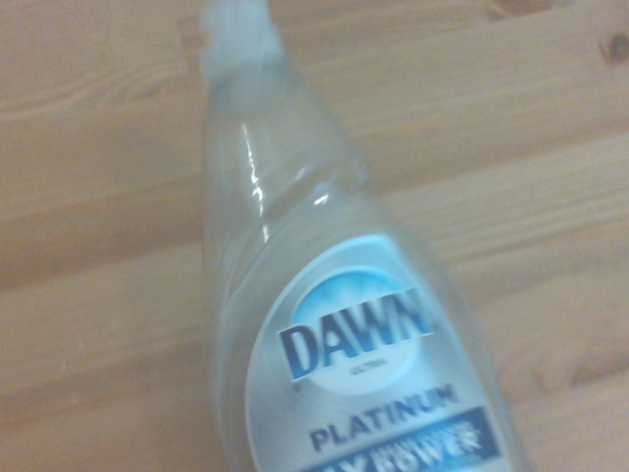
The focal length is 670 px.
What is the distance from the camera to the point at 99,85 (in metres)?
0.34

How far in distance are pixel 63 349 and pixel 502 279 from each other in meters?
0.19

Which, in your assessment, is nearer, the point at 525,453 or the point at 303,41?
the point at 525,453

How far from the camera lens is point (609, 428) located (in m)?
0.28

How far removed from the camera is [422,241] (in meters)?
0.31

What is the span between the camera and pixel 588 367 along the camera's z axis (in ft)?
0.96

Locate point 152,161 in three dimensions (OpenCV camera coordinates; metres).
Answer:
(-0.078, -0.036, 0.324)

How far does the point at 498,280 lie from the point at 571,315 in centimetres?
3.4

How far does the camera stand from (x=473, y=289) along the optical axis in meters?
0.30

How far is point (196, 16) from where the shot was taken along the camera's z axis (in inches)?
14.25

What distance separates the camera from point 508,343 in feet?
0.96

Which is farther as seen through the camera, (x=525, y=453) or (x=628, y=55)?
(x=628, y=55)

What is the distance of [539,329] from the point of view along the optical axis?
29.7 centimetres

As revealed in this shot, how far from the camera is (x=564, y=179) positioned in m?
0.33

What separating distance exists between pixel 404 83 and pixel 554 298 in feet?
0.42

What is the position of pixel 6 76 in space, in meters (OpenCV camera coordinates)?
(-0.155, -0.080, 0.341)

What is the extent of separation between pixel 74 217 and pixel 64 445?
10.2cm

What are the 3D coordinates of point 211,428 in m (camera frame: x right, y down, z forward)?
(-0.042, 0.079, 0.275)

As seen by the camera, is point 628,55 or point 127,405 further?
point 628,55

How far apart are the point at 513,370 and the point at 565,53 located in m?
0.17

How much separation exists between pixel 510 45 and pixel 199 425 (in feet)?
0.81
